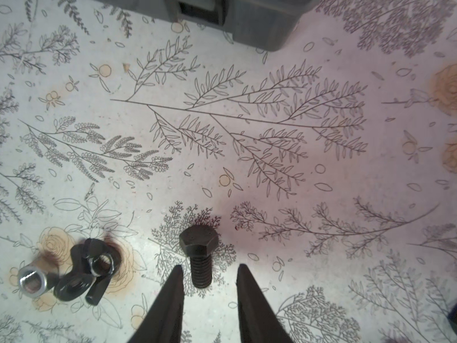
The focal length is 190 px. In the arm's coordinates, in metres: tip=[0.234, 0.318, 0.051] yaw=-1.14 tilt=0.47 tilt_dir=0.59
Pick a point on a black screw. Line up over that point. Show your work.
Black screw: at (199, 239)
Spot straight below the gripper: (211, 258)
Offset right in the image ~ -0.006 m
Offset up in the image ~ 0.011 m
Image right, in the arm's axes = (cos(yaw), sin(yaw)) = (cos(-1.14), sin(-1.14)) = (0.418, -0.909)
Image up, in the arm's axes = (-sin(yaw), cos(yaw)) = (0.909, 0.418)
Move = offset right * image right + offset up * image up = -0.006 * (0.418, -0.909) + 0.011 * (0.909, 0.418) = (0.007, 0.010) m
Target = tip + move = (0.234, 0.318) + (0.007, 0.010) = (0.241, 0.328) m
Distance to move = sqrt(0.007**2 + 0.010**2) = 0.012 m
Lined up to begin with (within 0.02 m)? 0.012 < 0.02, so yes
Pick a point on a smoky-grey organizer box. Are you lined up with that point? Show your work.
Smoky-grey organizer box: at (260, 22)
Spot straight below the gripper: (211, 258)
Offset right in the image ~ 0.026 m
Offset up in the image ~ 0.117 m
Image right, in the arm's axes = (cos(yaw), sin(yaw)) = (cos(-1.14), sin(-1.14)) = (0.418, -0.909)
Image up, in the arm's axes = (-sin(yaw), cos(yaw)) = (0.909, 0.418)
Move = offset right * image right + offset up * image up = 0.026 * (0.418, -0.909) + 0.117 * (0.909, 0.418) = (0.117, 0.025) m
Target = tip + move = (0.234, 0.318) + (0.117, 0.025) = (0.351, 0.343) m
Distance to move = sqrt(0.117**2 + 0.025**2) = 0.120 m
Lined up (within 0.02 m)? 0.120 >= 0.02, so no
